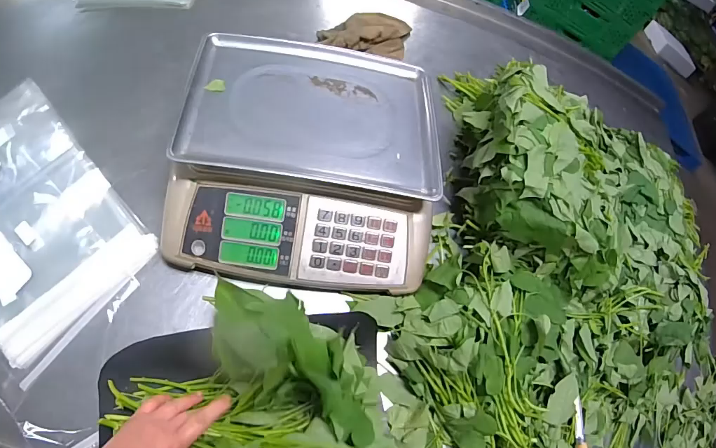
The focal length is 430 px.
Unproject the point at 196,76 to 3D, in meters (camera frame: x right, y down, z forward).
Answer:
(-0.203, -0.203, 0.521)

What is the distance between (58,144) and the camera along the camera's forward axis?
51.3cm

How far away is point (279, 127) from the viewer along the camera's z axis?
52.2cm

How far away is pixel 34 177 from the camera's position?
488 millimetres

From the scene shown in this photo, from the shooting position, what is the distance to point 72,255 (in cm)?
47.9

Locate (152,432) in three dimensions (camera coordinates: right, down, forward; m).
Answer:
(-0.186, 0.189, 0.330)

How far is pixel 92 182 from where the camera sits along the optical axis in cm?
51.8

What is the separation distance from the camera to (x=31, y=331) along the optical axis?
1.364ft

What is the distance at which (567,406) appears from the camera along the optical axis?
1.774 feet

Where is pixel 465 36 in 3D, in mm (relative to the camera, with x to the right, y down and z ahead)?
(261, -435, 916)

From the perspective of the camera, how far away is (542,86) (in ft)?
1.970

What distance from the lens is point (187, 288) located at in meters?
0.505

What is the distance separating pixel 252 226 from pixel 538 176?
37.7 centimetres

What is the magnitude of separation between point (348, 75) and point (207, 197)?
0.884 feet
